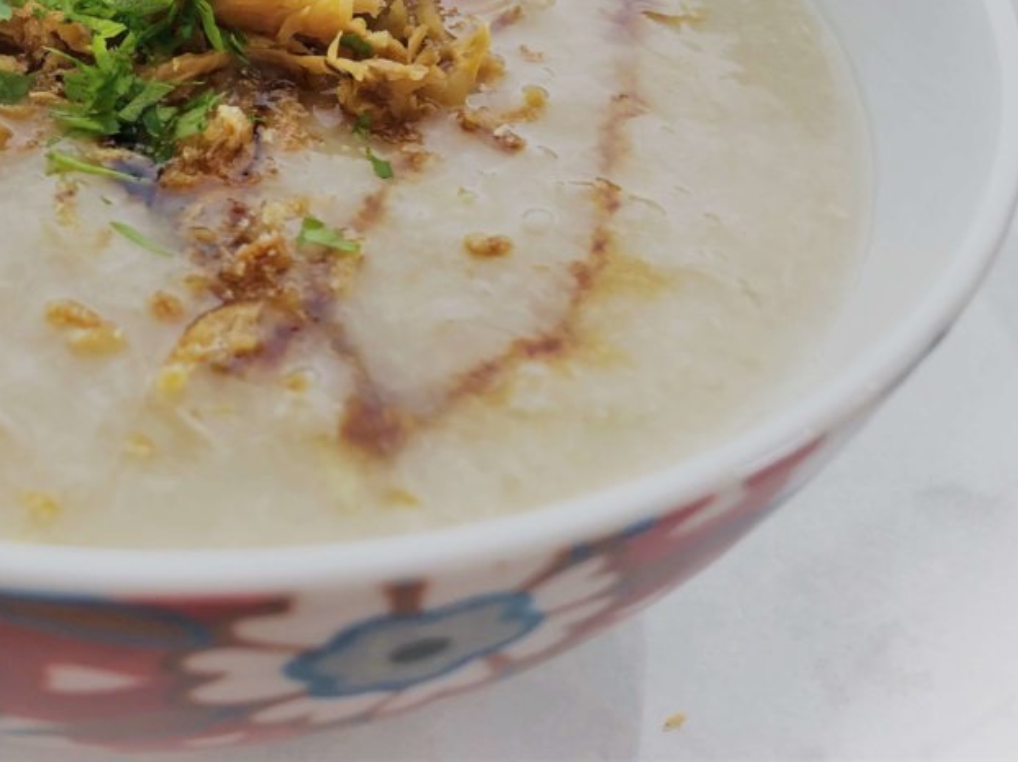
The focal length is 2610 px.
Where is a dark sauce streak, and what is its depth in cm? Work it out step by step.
Location: (586, 276)
Opposite edges: (384, 458), (646, 4)
Size in the image = √((646 − 384)² + (458 − 4)²) = 524 px
Actual size ≈ 4.6 cm
Depth = focal length × actual size ÷ size in the image = 2610 × 4.6 ÷ 524 = 22.9 cm
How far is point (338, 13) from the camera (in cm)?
25.6
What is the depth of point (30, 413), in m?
0.218
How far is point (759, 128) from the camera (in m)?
0.260
